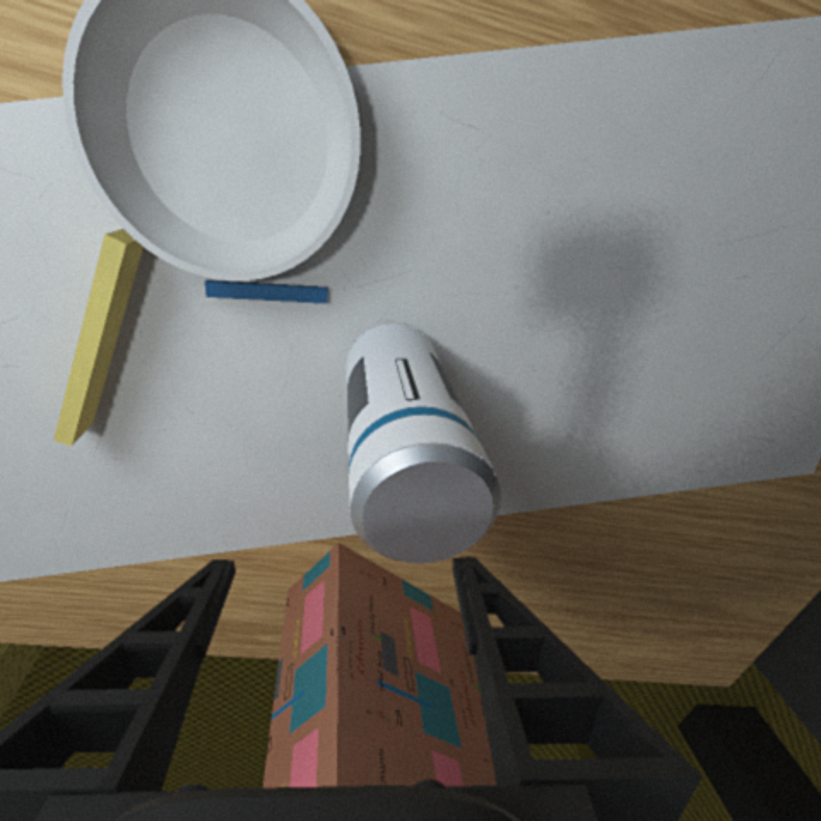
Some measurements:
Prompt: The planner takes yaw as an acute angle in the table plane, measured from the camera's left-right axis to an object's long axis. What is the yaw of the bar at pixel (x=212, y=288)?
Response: 6 deg

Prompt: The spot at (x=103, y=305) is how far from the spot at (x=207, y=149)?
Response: 3.5 inches

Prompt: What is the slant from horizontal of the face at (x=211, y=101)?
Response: 0 deg

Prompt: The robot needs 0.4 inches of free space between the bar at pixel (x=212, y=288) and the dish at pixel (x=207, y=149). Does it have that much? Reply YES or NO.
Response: YES

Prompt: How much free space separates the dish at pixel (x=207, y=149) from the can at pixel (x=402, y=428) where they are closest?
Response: 2.0 inches

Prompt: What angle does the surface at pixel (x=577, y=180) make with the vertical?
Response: 90 deg

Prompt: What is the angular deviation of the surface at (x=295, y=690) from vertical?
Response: 0 deg

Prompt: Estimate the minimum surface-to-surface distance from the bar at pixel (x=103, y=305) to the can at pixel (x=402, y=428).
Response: 4.6 inches

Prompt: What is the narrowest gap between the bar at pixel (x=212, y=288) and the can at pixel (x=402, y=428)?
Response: 1.0 inches

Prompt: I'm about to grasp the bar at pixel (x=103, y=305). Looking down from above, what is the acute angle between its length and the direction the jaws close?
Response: 62 deg

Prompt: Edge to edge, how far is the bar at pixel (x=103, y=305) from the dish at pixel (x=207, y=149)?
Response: 0.2 inches

